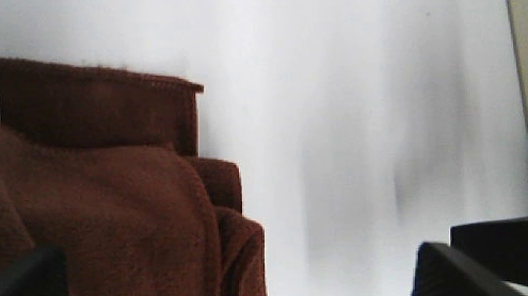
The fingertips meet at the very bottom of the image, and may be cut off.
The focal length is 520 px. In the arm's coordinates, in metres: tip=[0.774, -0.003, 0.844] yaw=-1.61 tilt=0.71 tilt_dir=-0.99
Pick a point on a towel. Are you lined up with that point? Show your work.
Towel: pixel (94, 232)
Spot straight below the gripper: (128, 244)
Gap right in the image: about -0.010 m
Gap up in the image: about 0.005 m
Image right, in the arm's axes = (cos(yaw), sin(yaw)) = (cos(-1.61), sin(-1.61)) = (-0.039, -0.999)
Image up, in the arm's axes = (-sin(yaw), cos(yaw)) = (0.999, -0.039)
Move = gap right * image right + gap up * image up = -0.010 * (-0.039, -0.999) + 0.005 * (0.999, -0.039) = (0.005, 0.010) m
Goal = tip + move = (0.774, -0.003) + (0.005, 0.010) = (0.779, 0.007) m
Length of the move = sqrt(0.005^2 + 0.010^2) = 0.011 m
Lined up (within 0.02 m)? 0.011 < 0.02, so yes
